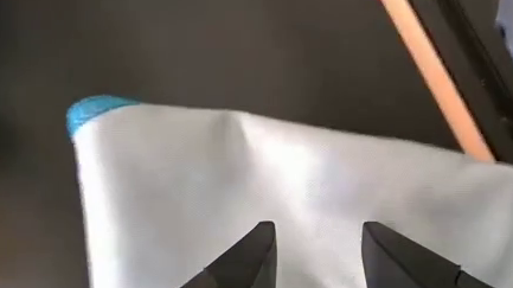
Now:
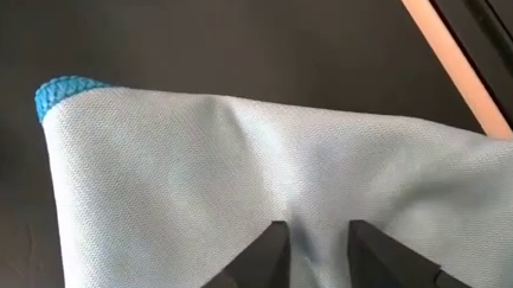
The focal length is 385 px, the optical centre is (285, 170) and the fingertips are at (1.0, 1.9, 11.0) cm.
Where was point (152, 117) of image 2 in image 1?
[173, 133]
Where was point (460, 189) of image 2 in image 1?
[441, 206]
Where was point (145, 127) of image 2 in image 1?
[166, 141]
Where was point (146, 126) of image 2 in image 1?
[167, 140]
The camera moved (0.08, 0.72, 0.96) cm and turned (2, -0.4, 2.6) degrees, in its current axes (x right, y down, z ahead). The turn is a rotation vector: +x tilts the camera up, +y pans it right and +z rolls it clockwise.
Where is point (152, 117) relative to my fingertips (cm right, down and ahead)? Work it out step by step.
In image 1: (173, 133)
Lens distortion: small
With the camera's turn undone = (173, 133) rotated by (-2, 0.4, -2.6) degrees = (175, 152)
Shift in y = 152 - 117 = 35 px
Pixels from centre = 152 - 170 = -18 px
Depth = (focal length * move down - pixels from centre * move ahead) / shift = (385 * 0.72 - (-18) * 0.96) / 35 = (277.2 - (-17.28)) / 35 = 294.48 / 35 = 8.4 cm
Right of the camera = (x - centre x) * depth / focal length = (152 - 285) * 8.4 / 385 = -2.9 cm
Down from the camera = (y - centre y) * depth / focal length = (117 - 170) * 8.4 / 385 = -1.2 cm
Offset = (right, down, depth) - fingertips = (-2.9, -1.2, 8.4) - (1.0, 1.9, 11.0) = (-3.9, -3.1, -2.6) cm
Would closing now pinch that exact spot? no
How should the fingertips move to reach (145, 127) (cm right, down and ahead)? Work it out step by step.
In image 1: (166, 141)
Lens distortion: small
With the camera's turn undone = (166, 141) rotated by (-2, 0.4, -2.6) degrees = (168, 160)
Shift in y = 160 - 127 = 33 px
Pixels from centre = 160 - 170 = -10 px
Depth = (focal length * move down - pixels from centre * move ahead) / shift = (385 * 0.72 - (-10) * 0.96) / 33 = (277.2 - (-9.6)) / 33 = 286.8 / 33 = 8.7 cm
Right of the camera = (x - centre x) * depth / focal length = (145 - 285) * 8.7 / 385 = -3.2 cm
Down from the camera = (y - centre y) * depth / focal length = (127 - 170) * 8.7 / 385 = -1.0 cm
Offset = (right, down, depth) - fingertips = (-3.2, -1.0, 8.7) - (1.0, 1.9, 11.0) = (-4.2, -2.9, -2.3) cm
Would closing now pinch that exact spot? no
